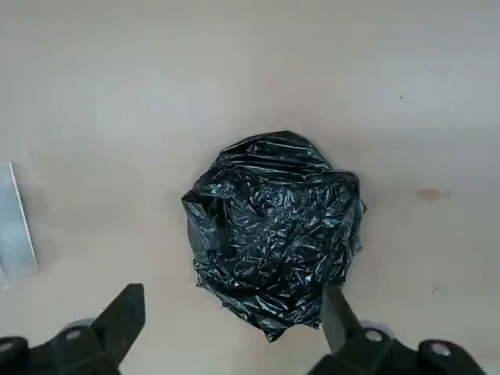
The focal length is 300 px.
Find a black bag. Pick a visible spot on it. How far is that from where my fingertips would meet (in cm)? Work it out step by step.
Where the fingertips would meet: pixel (235, 290), depth ≈ 15.6 cm
Black bag: pixel (275, 216), depth ≈ 58.7 cm
Ahead = object depth − fingertip depth = 58.7 − 15.6 = 43.1 cm
Right of the fingertips ≈ 5.5 cm
Down from the fingertips ≈ -0.2 cm
Straight-line distance = √(ahead² + right² + down²) = √(43.1² + 5.5² + (-0.2)²) = 43.4 cm
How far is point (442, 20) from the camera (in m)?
0.513
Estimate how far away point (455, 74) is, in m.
0.531
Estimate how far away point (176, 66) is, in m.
0.546
